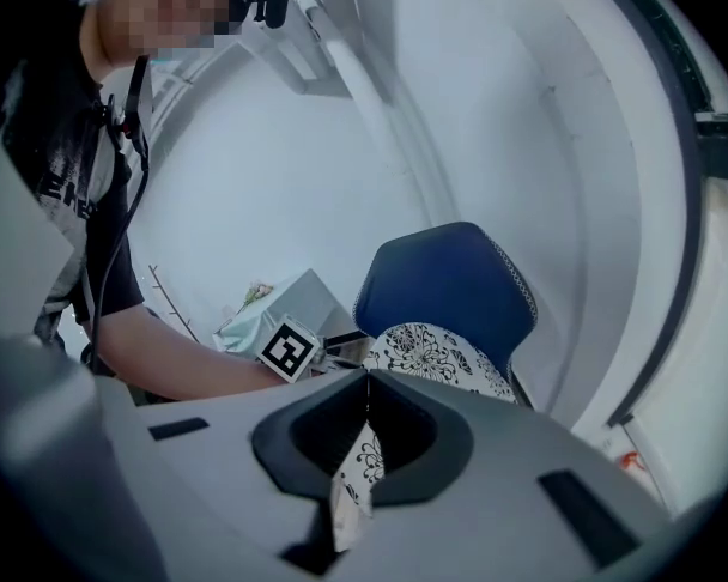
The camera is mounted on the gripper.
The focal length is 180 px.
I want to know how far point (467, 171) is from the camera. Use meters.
0.492
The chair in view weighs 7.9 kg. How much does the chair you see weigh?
7.9 kg
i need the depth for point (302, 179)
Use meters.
1.094
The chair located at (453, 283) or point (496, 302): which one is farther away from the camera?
chair located at (453, 283)
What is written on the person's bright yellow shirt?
The person's shirt isn't bright yellow; it is dark with pale markings.
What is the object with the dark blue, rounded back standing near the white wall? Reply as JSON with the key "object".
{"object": "chair"}
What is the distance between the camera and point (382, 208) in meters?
1.126
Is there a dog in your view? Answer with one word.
No
